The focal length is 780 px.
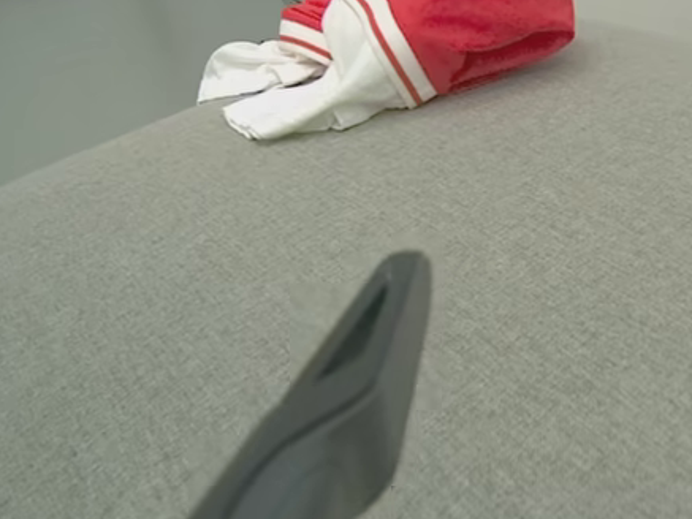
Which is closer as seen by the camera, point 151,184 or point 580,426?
point 580,426

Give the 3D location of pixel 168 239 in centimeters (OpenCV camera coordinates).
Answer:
(-7.0, -0.9, 36.0)

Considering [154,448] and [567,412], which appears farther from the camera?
[154,448]

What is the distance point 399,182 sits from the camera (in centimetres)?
34.7

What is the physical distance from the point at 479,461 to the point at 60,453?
13.4cm

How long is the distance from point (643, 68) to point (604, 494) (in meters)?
0.294

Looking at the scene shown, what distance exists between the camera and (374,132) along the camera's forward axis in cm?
39.8

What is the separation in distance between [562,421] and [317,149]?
22.3 centimetres

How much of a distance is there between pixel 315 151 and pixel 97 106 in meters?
1.402

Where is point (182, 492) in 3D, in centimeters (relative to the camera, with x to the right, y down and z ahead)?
(-4.3, 6.5, 23.9)

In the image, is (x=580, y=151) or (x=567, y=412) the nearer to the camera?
(x=567, y=412)

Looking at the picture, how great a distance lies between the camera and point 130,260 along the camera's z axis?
0.354 m

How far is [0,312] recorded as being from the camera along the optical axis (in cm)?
35.3

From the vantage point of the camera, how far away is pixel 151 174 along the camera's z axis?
42.2 centimetres

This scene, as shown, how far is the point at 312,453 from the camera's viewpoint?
0.266ft

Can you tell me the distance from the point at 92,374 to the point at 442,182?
14.7 centimetres

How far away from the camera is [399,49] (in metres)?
0.385

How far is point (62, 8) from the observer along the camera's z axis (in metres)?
2.317

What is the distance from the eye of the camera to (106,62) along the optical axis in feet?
6.295

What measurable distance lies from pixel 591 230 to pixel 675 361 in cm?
7.8

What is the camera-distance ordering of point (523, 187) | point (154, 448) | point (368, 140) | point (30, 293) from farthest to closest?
point (368, 140) > point (30, 293) > point (523, 187) > point (154, 448)

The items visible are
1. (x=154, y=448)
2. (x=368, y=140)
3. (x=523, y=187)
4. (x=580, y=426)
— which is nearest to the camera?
(x=580, y=426)

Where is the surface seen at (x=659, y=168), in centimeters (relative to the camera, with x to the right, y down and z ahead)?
(12.8, -3.8, 30.4)
